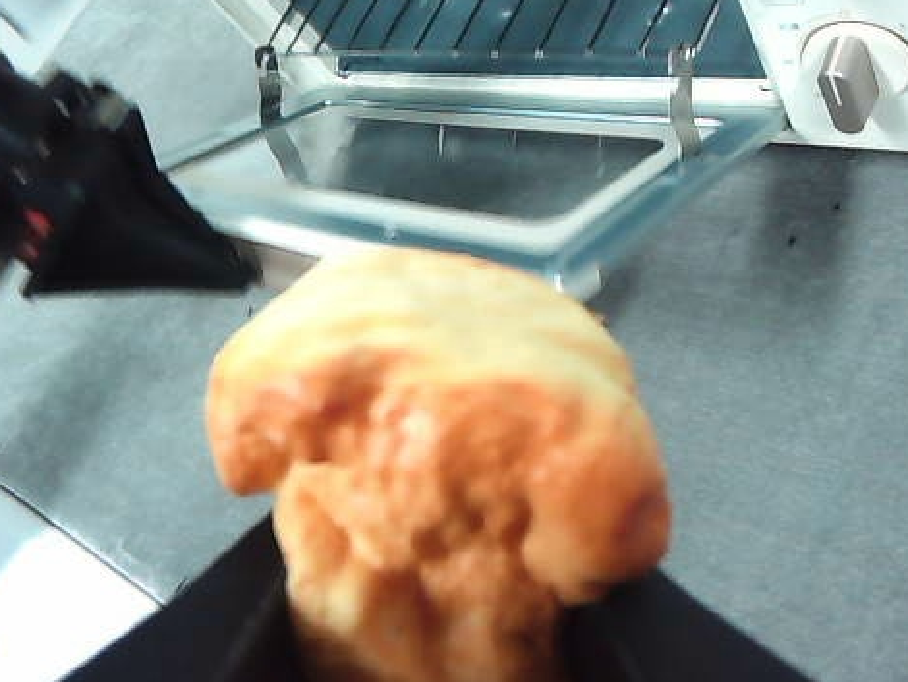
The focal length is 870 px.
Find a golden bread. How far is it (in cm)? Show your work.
Position in the image: (437, 468)
Edge pixels: (286, 569), (639, 402)
Span in the image = √((639 - 286)² + (569 - 402)²) = 391 px
True span ≈ 3.8 cm
Depth = focal length · true span / span in the image = 870 · 3.8 / 391 = 8.5 cm
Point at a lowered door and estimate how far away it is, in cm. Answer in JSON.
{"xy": [449, 190], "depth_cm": 48.2}
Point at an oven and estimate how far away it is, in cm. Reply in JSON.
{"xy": [893, 18], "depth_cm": 27.0}
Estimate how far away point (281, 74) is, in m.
0.529
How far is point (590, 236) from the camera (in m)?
0.294
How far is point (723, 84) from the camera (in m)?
0.346
